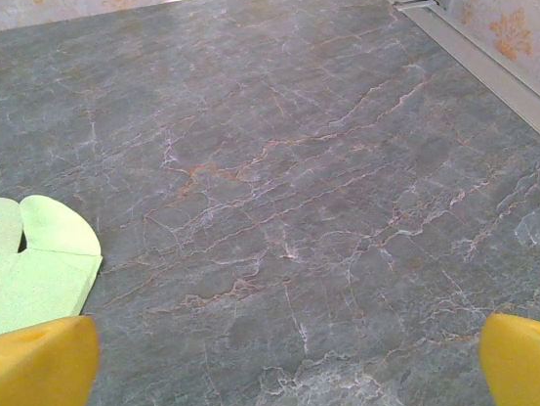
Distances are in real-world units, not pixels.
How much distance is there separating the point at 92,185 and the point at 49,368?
167mm

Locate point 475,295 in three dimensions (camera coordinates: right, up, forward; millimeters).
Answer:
(90, -41, 164)

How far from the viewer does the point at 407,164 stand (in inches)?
8.57

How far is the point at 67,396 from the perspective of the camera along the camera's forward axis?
3.40 inches

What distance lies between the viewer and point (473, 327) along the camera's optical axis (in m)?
0.156

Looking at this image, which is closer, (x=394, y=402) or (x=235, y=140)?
(x=394, y=402)

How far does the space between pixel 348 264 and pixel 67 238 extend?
145 mm

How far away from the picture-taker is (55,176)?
0.238 m

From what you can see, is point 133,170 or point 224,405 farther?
point 133,170

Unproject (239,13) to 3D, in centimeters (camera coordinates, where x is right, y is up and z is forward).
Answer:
(-2.9, 18.5, 36.7)

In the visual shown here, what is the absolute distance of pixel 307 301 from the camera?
0.170 meters

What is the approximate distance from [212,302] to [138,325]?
0.109 feet

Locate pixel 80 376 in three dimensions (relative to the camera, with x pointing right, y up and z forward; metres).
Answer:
(-0.044, -0.040, 0.091)

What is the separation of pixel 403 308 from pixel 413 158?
0.095 m

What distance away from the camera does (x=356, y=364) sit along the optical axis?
0.497 feet

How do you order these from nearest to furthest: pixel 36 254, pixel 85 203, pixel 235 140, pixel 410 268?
pixel 410 268 → pixel 36 254 → pixel 85 203 → pixel 235 140

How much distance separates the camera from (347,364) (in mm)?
152

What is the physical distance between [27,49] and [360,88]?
304 millimetres

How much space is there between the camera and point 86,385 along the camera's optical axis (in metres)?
0.094

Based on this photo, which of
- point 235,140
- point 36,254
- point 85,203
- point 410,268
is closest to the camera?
point 410,268

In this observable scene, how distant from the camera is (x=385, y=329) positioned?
159mm

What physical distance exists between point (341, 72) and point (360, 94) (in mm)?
31
